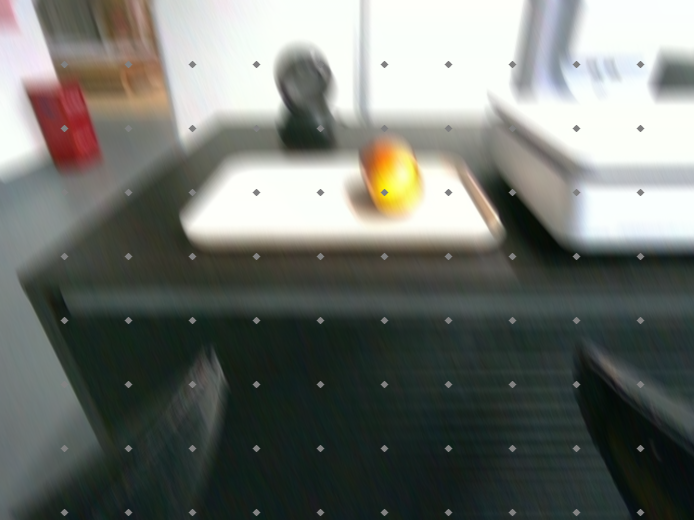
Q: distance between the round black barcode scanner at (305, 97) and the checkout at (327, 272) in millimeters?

448 mm

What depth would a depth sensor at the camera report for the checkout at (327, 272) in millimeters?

365 mm

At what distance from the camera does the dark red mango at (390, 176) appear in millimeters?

439 mm

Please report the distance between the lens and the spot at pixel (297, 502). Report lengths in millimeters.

479 mm

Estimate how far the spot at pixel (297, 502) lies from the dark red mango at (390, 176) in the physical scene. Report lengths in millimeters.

366 mm

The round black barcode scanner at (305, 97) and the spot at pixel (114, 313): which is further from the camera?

the round black barcode scanner at (305, 97)

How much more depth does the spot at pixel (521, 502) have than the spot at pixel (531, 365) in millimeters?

92 mm

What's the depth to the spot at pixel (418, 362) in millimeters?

391 mm

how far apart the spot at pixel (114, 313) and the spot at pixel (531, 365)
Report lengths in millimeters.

370 mm

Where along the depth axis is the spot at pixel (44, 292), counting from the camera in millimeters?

368 mm

